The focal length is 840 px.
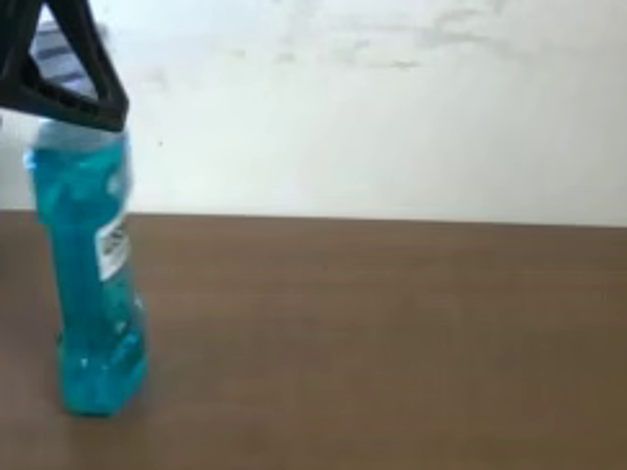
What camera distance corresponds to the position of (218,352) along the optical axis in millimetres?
459

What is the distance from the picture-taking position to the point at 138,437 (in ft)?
1.267

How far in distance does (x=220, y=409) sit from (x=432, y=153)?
286 mm

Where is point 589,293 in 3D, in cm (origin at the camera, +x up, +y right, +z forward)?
(-3.8, 18.0, 54.2)

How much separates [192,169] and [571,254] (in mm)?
280

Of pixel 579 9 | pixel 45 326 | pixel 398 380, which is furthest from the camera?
pixel 579 9

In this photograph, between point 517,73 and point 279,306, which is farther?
point 517,73

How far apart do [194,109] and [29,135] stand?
0.395 feet

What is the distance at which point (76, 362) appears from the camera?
39.0cm

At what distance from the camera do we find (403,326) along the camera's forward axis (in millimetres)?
490

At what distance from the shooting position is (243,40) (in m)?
0.582

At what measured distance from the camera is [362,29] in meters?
0.579

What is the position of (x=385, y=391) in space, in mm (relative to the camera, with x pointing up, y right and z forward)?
(-81, 38, 430)

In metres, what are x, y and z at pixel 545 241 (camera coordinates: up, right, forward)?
(-0.006, 0.170, 0.614)

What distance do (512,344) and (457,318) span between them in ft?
0.130

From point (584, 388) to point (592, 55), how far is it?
0.844 ft

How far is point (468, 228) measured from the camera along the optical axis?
2.061ft

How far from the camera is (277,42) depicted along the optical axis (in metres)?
0.583

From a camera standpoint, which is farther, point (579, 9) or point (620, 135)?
point (620, 135)

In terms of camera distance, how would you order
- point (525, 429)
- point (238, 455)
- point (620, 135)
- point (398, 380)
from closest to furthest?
point (238, 455)
point (525, 429)
point (398, 380)
point (620, 135)

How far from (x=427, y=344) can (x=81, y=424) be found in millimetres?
194

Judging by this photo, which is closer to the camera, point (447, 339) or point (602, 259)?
point (447, 339)

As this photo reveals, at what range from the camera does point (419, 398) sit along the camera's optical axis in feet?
1.389
